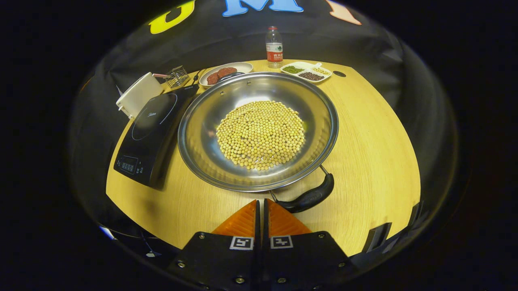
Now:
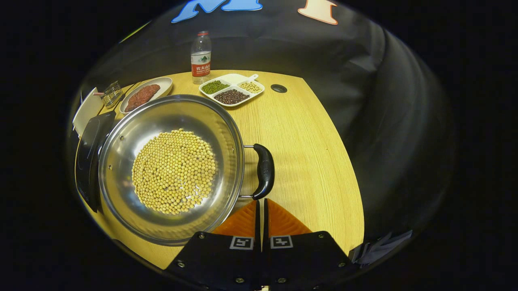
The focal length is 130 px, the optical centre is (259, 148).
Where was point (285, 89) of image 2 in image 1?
[344, 75]
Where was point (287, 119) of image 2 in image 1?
[355, 94]
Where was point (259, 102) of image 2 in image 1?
[331, 81]
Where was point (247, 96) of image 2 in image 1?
[322, 77]
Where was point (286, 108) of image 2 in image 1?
[351, 87]
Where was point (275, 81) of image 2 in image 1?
[334, 68]
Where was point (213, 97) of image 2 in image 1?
[298, 75]
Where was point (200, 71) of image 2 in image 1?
[276, 58]
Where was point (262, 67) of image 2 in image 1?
[320, 57]
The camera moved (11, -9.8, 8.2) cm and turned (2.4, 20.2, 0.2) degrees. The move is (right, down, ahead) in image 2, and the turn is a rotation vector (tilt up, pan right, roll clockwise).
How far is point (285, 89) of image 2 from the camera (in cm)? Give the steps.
In image 1: (344, 75)
Lens distortion: too large to triangulate
Estimated depth: about 38.1 cm
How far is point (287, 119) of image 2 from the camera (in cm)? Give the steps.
In image 1: (355, 94)
Lens distortion: too large to triangulate
Estimated depth: about 29.7 cm
